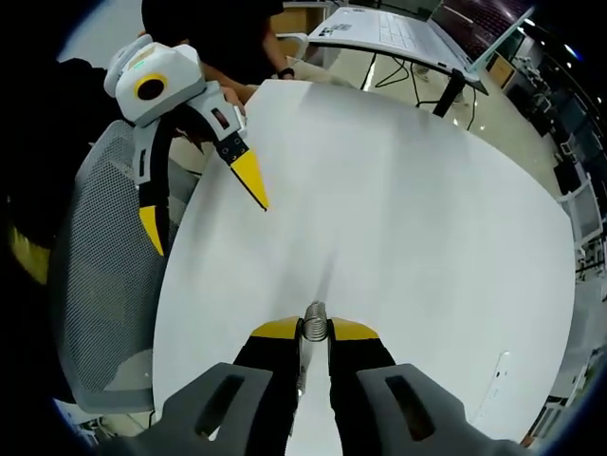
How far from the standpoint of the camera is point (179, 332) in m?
0.205

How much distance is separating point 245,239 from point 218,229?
4.2cm

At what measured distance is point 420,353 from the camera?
0.197m

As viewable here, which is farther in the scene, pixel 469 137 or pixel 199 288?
pixel 469 137

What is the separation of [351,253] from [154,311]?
0.317 m

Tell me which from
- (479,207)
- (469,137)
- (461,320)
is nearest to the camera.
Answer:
(461,320)

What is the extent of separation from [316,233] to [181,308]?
208 millimetres

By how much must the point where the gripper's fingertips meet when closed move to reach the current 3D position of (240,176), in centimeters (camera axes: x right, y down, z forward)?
(-5.9, -10.5, 2.0)

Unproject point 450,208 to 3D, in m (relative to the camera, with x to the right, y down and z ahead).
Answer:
(0.213, -0.036, 0.252)

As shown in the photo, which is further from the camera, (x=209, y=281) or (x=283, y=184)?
(x=283, y=184)

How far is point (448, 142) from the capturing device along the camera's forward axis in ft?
0.957

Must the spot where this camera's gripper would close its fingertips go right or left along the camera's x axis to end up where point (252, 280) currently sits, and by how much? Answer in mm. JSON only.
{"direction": "left", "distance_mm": 74}

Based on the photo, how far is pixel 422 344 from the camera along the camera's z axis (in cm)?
20.0

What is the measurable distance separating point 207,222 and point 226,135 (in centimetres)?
14.7

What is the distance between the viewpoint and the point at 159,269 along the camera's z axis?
0.244m

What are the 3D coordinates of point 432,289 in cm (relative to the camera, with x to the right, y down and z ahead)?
(15.9, 7.4, 22.1)

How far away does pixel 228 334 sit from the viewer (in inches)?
8.17

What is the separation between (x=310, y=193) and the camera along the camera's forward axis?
258 mm

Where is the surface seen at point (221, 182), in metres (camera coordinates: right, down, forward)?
(-0.131, -0.072, 0.266)

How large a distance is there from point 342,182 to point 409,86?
74.92 inches

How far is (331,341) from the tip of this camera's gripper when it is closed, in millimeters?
43

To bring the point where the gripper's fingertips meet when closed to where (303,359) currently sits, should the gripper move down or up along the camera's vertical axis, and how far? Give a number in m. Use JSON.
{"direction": "down", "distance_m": 0.086}

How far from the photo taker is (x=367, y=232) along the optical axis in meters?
0.243

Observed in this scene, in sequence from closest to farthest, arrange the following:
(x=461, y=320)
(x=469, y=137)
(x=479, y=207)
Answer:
(x=461, y=320) < (x=479, y=207) < (x=469, y=137)

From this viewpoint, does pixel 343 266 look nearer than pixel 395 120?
Yes

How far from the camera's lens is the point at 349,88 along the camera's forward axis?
328mm

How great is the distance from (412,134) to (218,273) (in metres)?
0.374
